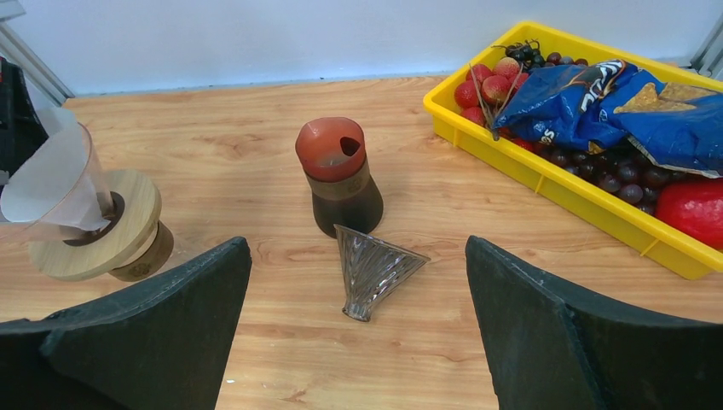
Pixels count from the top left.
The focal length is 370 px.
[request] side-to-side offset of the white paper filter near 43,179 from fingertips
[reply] left 22.7 centimetres
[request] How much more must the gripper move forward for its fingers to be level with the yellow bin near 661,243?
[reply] 11.9 centimetres
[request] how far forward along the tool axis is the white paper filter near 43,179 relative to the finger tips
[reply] 10.2 centimetres
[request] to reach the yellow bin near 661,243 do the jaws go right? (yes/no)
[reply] yes
